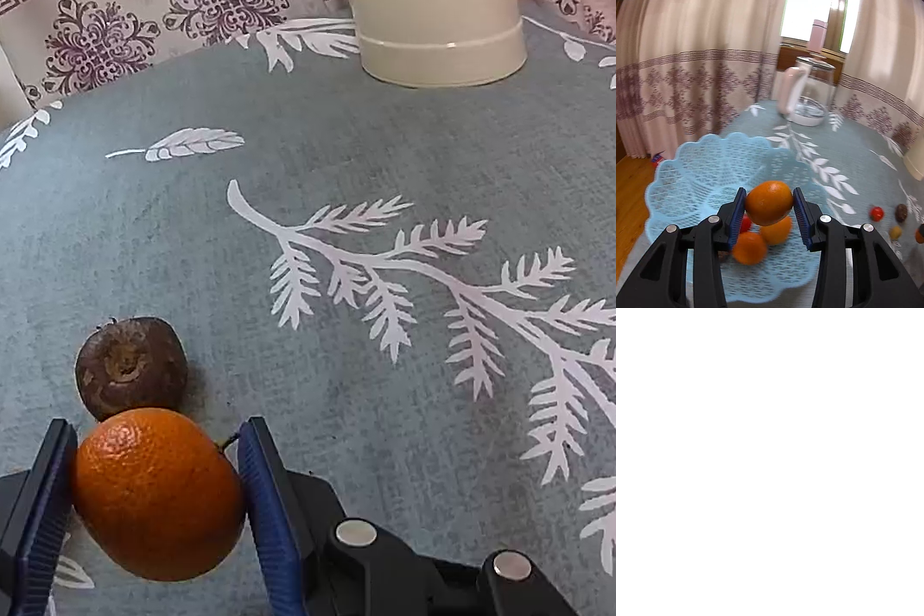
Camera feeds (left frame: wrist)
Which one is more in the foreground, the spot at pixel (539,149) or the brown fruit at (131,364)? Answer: the brown fruit at (131,364)
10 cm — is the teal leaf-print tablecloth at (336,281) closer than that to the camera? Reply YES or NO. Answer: NO
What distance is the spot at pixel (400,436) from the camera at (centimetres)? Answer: 16 cm
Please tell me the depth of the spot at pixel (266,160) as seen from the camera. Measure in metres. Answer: 0.28 m
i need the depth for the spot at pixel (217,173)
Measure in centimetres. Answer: 29 cm
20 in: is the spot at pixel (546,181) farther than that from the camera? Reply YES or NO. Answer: NO
